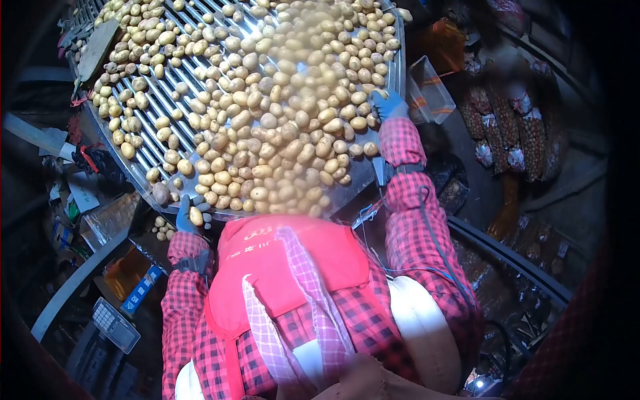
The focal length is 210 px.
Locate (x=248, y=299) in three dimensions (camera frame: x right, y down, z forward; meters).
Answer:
(-0.063, 0.107, 0.191)

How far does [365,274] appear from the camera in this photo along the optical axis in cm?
22.6

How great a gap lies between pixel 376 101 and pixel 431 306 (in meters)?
0.46

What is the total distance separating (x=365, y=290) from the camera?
204 mm

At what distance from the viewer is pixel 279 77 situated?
0.46 m

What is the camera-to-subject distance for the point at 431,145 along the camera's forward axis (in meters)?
1.41

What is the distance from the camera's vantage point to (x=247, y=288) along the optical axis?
0.20m

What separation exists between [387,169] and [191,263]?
1.643 feet

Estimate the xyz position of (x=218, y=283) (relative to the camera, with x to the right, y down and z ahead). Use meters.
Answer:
(-0.140, 0.132, 0.277)

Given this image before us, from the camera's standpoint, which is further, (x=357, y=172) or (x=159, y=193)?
(x=357, y=172)

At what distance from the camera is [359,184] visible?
0.65m

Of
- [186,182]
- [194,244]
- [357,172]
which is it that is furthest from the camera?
[357,172]

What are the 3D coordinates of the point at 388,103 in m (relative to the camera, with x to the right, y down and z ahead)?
(0.197, -0.234, 0.442)

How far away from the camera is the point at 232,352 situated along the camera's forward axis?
0.15m

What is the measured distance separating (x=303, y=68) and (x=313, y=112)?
0.428ft

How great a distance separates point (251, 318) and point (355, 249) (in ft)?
0.56

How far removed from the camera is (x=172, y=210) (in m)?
0.51

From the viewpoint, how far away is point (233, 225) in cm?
52.3

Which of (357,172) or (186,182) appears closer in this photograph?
(186,182)

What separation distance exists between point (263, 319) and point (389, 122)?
45.4cm

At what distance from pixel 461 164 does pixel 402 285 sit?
1.53 metres

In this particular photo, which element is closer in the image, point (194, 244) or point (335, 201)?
point (194, 244)

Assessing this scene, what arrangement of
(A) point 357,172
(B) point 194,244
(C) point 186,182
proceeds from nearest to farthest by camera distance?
(B) point 194,244, (C) point 186,182, (A) point 357,172
